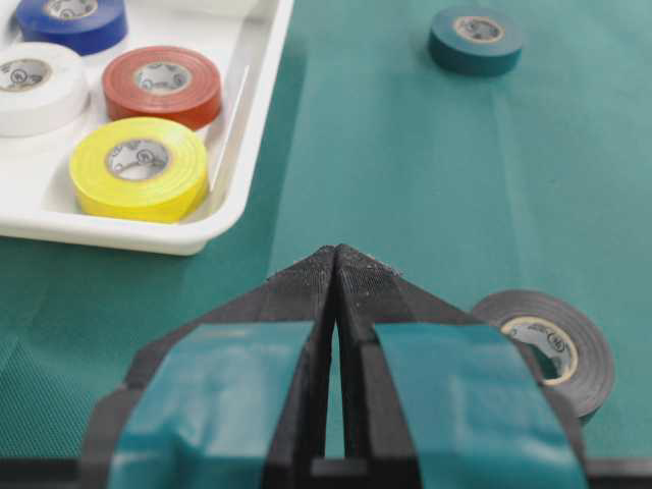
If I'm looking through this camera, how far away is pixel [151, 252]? 12.6 in
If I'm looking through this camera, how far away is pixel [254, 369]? 3.0 in
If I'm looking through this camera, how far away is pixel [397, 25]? 19.5 in
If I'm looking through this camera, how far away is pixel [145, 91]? 14.6 in
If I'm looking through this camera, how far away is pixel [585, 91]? 17.9 in
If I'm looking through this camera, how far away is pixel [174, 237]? 11.3 in
